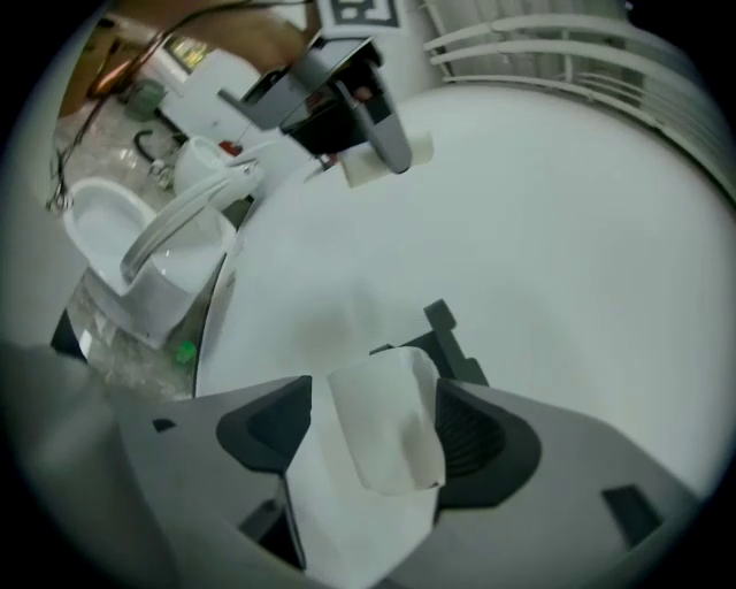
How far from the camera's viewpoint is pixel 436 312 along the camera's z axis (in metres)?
0.150

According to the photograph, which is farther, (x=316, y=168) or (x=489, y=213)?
(x=316, y=168)

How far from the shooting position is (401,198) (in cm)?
39.6

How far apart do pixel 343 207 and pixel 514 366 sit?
0.545 metres

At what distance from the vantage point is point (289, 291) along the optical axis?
407 millimetres

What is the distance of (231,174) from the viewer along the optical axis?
73.5 centimetres

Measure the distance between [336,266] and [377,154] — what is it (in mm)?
258

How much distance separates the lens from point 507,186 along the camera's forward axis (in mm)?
267

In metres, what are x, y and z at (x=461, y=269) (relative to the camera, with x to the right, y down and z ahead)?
(0.139, -0.035, 0.244)

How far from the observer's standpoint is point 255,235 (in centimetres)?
75.5

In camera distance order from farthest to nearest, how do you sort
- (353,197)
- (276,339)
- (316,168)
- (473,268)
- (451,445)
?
(316,168) > (353,197) > (276,339) > (473,268) > (451,445)

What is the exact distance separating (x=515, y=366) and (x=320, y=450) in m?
0.302

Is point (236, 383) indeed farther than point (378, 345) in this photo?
Yes

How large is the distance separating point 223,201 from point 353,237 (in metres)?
1.046

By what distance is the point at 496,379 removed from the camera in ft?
0.538

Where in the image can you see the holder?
(444, 329)

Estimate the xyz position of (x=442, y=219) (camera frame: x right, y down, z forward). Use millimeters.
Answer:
(140, -143, 308)

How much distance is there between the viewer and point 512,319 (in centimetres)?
18.2
